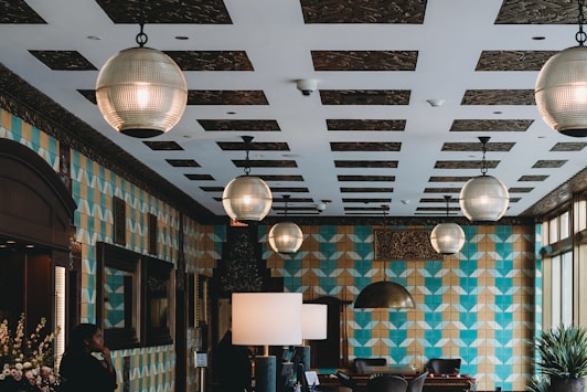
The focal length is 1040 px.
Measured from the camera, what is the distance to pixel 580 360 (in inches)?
506

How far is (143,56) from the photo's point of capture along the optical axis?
5.37m

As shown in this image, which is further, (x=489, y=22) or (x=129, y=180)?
(x=129, y=180)

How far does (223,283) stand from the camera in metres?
19.4

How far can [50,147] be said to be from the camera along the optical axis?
33.0 ft

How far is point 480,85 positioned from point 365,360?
10.4 meters

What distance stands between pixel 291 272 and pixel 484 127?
9714 millimetres

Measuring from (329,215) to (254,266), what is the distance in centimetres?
171

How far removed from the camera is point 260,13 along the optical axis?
659cm

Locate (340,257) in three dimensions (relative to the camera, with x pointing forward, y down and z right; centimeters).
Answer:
(1969, 117, 89)

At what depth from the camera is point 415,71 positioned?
26.4 feet

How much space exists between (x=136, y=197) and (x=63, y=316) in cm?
408

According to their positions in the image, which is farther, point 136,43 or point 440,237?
point 440,237

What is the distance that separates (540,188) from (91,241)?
705cm

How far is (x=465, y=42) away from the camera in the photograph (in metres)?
7.23

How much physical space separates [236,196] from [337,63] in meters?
2.19

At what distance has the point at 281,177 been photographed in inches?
559

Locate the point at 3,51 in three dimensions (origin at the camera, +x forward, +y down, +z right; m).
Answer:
(7.55, -1.02, -2.05)

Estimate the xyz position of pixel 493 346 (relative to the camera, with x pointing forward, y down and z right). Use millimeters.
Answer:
(19340, 2815, 3758)

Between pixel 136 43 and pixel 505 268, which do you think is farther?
pixel 505 268

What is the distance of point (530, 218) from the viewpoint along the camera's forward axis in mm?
19497

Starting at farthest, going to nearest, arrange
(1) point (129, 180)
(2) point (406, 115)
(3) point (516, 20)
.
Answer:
1. (1) point (129, 180)
2. (2) point (406, 115)
3. (3) point (516, 20)

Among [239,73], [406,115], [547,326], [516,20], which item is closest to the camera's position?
[516,20]
